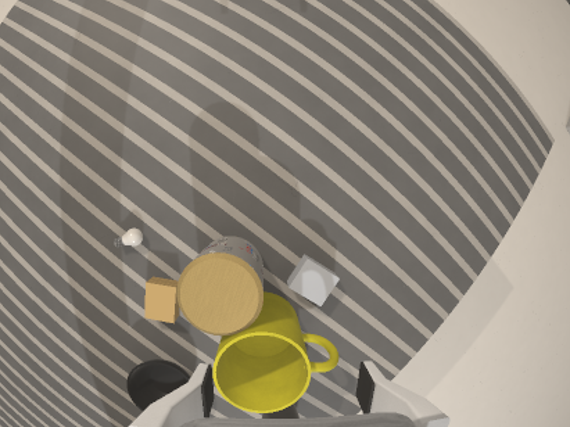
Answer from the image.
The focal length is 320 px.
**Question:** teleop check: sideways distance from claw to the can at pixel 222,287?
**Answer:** 4.6 centimeters left

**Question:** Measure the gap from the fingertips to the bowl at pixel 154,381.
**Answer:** 30.8 centimeters

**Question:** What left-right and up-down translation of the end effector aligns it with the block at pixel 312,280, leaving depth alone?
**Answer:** 4.0 centimeters right, 0.3 centimeters up

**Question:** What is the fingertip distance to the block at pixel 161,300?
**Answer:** 23.3 centimeters

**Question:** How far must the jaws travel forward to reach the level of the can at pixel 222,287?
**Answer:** 10.8 centimeters

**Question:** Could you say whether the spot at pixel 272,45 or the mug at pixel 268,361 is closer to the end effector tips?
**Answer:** The mug at pixel 268,361

